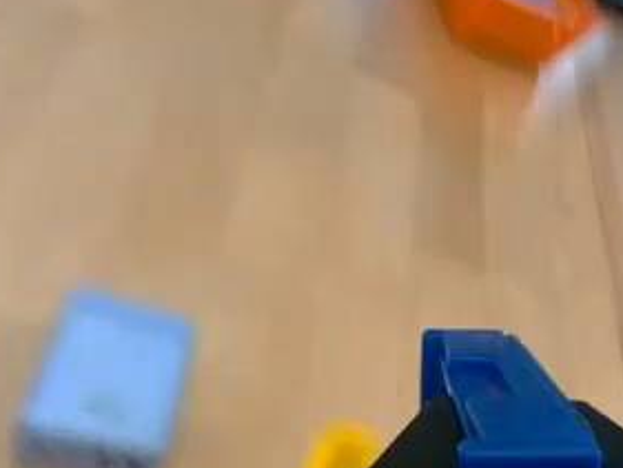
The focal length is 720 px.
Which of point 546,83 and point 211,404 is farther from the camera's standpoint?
point 546,83

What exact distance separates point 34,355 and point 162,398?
52 mm

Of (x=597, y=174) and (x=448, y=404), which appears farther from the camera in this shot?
(x=597, y=174)

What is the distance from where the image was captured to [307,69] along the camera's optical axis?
17.59 inches

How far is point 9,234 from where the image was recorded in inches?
11.86

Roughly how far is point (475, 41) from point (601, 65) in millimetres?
171

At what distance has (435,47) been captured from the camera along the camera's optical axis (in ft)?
1.724

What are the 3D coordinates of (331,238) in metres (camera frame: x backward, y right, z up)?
(-0.366, 0.011, -0.003)

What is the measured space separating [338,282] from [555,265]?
0.156 m

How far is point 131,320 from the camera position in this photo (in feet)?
0.877

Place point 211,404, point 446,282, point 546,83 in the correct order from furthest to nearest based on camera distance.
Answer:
point 546,83 > point 446,282 > point 211,404

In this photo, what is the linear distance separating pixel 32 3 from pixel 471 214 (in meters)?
0.250

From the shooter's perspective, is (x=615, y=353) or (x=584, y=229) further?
(x=584, y=229)

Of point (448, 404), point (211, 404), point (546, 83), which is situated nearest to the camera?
point (448, 404)

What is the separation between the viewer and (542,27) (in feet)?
1.741

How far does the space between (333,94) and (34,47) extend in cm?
15.8

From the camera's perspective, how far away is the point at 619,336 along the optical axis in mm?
406

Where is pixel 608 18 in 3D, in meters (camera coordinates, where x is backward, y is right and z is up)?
(-0.716, 0.304, 0.221)

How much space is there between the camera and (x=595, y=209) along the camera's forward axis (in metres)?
0.481

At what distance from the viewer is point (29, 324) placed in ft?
0.916

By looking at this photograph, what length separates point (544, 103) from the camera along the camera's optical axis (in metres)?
0.545

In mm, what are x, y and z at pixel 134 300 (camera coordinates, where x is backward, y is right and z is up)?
(-302, -69, -27)

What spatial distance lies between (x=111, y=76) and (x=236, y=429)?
19.1 cm
